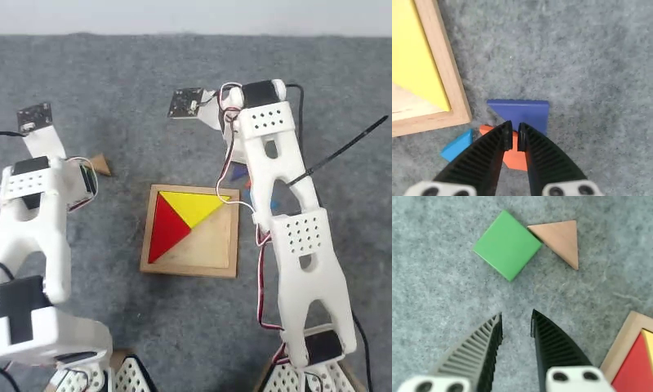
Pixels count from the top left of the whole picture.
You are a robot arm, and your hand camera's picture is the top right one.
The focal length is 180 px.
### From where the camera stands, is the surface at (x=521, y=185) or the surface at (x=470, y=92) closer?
surface at (x=470, y=92)

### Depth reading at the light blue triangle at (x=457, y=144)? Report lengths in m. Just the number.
0.148

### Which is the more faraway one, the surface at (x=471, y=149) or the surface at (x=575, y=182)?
surface at (x=471, y=149)

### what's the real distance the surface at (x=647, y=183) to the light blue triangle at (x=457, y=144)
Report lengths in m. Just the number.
0.207

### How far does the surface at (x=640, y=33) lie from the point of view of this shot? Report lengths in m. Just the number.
0.136

